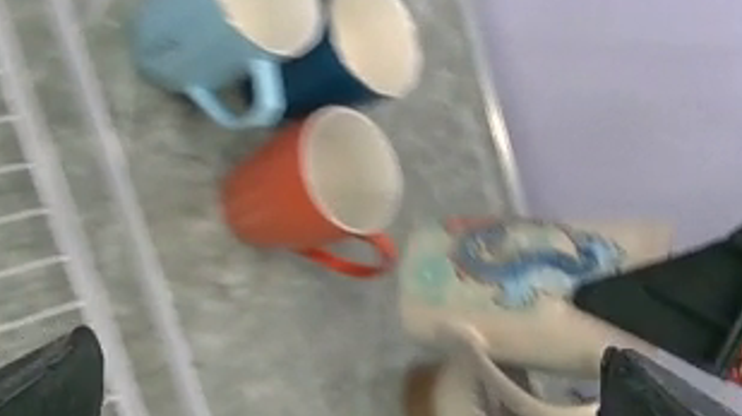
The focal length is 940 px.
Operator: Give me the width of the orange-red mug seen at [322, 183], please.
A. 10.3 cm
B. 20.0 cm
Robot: A.
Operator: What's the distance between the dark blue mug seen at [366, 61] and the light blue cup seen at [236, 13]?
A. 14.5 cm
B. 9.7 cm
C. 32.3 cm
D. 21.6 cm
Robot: B.
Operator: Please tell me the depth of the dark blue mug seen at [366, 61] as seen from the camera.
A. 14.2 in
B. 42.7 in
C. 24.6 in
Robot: C.
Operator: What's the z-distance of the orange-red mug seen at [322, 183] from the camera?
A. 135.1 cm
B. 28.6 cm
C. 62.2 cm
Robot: C.
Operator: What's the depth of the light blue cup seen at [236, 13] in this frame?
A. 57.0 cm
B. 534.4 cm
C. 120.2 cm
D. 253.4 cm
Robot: A.
